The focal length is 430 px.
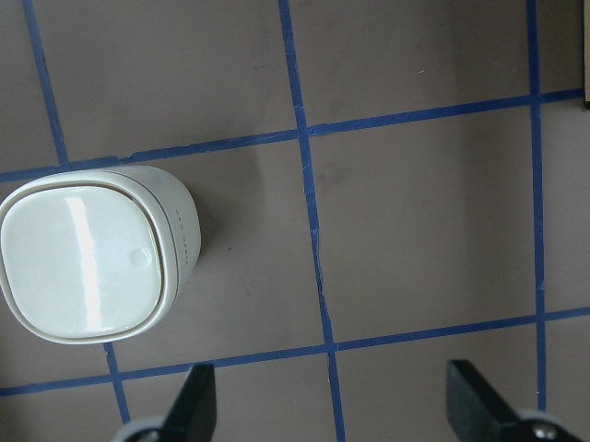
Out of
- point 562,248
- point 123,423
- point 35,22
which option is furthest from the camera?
point 123,423

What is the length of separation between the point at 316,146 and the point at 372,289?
0.547 ft

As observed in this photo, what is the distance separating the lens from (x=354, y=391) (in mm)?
491

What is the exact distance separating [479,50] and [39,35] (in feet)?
1.40

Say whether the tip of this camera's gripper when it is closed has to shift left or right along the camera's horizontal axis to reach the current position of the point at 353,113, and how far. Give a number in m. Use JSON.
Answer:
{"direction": "right", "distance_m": 0.042}

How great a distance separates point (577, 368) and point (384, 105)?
37.9 cm

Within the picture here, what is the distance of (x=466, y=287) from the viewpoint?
0.47m

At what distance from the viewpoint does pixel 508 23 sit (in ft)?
1.36

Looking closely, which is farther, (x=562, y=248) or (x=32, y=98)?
(x=562, y=248)

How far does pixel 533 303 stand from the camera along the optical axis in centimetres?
47.4

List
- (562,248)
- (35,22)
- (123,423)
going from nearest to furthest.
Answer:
(35,22) < (562,248) < (123,423)

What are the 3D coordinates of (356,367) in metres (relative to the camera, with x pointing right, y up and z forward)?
(0.063, -0.171, 0.485)

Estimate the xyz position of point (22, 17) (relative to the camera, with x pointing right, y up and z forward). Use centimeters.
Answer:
(-26.5, 19.1, 40.2)

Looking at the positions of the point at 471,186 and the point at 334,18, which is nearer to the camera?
the point at 334,18

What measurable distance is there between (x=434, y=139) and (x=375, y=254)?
13.4 cm

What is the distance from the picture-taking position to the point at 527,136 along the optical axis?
1.432ft

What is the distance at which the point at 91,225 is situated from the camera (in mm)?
304

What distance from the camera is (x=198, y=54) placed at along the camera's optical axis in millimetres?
413

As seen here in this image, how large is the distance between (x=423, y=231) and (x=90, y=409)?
1.402 feet

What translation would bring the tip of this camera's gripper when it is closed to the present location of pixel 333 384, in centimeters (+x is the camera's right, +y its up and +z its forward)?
(2.7, -13.1, 32.9)

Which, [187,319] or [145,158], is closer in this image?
[145,158]

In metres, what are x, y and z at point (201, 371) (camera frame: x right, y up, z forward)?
(-0.033, -0.051, 0.141)

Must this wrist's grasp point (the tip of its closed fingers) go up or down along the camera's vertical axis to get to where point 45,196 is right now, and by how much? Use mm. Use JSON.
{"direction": "up", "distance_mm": 75}

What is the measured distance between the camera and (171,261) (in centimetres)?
32.0

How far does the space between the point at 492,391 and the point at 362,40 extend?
36.6 cm

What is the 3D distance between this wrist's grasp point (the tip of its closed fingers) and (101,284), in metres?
0.22

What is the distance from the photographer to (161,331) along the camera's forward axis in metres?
0.47
